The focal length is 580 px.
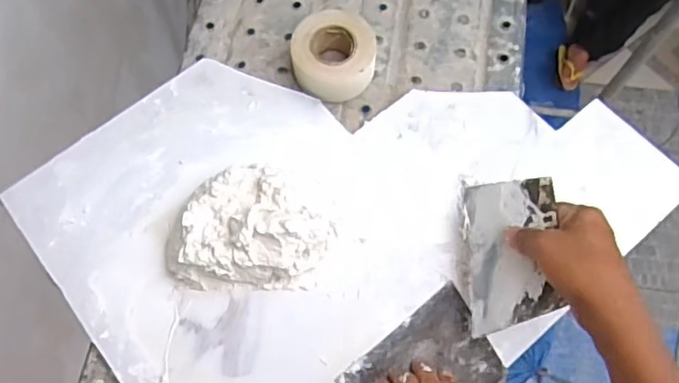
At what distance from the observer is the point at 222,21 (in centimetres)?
79.1

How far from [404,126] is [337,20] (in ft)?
0.507

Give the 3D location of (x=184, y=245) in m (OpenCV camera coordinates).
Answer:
(-0.159, 0.055, 0.589)

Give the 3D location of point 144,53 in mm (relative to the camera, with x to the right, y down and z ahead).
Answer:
(-759, -538, 2227)

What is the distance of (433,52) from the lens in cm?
76.8

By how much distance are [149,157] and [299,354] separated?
29.2 cm

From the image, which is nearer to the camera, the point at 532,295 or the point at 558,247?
the point at 558,247

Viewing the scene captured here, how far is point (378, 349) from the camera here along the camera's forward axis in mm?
601

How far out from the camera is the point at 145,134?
2.288 ft

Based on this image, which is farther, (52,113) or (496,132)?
(52,113)

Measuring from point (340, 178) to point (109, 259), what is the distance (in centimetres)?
27.6

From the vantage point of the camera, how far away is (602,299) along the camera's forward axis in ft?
1.460

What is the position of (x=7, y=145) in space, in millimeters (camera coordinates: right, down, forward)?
(-807, -111, 1374)

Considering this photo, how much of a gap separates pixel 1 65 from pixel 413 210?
1150mm

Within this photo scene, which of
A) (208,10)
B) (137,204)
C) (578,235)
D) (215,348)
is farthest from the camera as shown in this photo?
(208,10)

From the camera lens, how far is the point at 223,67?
739 mm

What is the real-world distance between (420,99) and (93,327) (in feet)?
1.505

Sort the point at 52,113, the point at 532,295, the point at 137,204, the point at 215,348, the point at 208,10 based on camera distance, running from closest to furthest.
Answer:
the point at 532,295 < the point at 215,348 < the point at 137,204 < the point at 208,10 < the point at 52,113

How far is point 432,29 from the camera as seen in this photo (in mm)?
781

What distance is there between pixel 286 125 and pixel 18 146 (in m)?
1.023

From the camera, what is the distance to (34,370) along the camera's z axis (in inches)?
63.05

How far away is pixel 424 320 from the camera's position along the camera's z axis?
61.3 centimetres

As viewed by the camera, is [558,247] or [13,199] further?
[13,199]
